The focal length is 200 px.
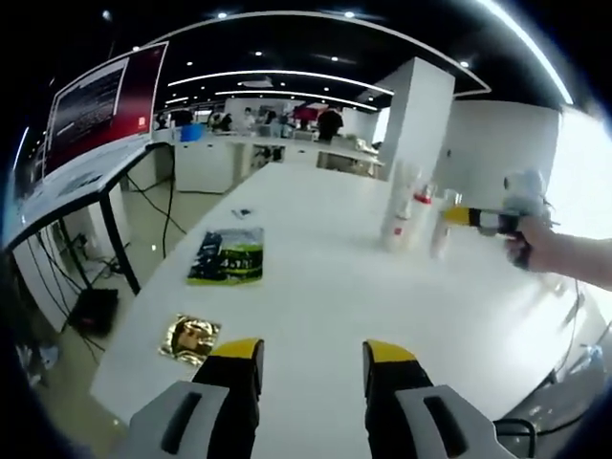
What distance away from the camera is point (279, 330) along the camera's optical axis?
8.66 inches

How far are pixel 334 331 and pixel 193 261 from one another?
0.24 metres

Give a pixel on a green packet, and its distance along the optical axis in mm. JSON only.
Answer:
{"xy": [228, 255], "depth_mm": 312}

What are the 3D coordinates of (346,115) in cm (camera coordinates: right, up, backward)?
(87.0, 374.8, -468.2)

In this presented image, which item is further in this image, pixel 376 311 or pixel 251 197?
pixel 251 197

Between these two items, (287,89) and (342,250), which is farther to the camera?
(287,89)

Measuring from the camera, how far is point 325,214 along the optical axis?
0.52 meters

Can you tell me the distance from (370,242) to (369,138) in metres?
5.61

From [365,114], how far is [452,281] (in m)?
5.83

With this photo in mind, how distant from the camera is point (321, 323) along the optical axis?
0.24 metres

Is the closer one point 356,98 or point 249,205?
point 249,205

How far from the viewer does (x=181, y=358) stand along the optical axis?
0.518 ft

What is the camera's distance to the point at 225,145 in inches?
86.08

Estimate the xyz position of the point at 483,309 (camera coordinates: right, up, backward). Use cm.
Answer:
(34.0, -12.0, -29.1)

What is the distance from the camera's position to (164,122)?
310.4 cm

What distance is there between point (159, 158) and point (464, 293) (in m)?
4.06

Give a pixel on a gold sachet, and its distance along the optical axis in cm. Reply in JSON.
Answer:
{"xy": [194, 337], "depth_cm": 18.5}

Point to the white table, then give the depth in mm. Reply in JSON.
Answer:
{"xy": [316, 287], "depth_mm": 290}

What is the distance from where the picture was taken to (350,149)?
297.0 centimetres

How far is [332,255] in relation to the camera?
0.36 meters
